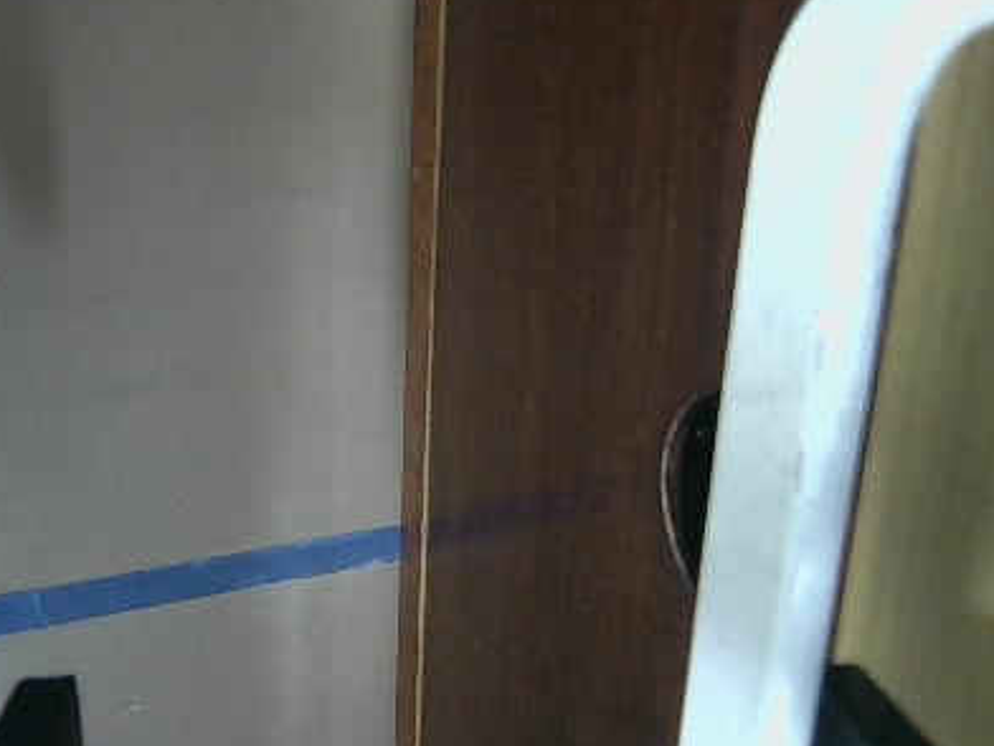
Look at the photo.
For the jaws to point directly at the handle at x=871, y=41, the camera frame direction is up.
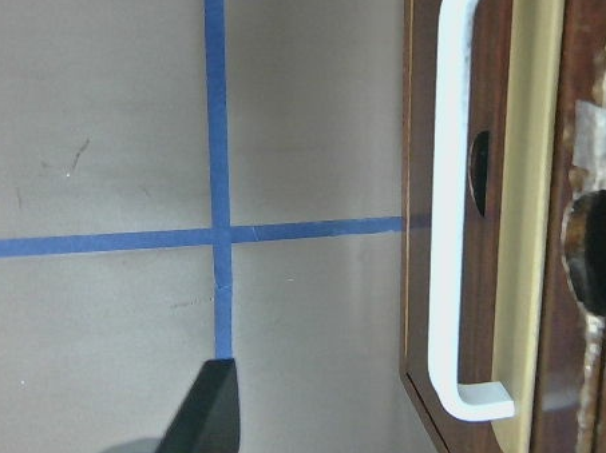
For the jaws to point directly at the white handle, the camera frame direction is down.
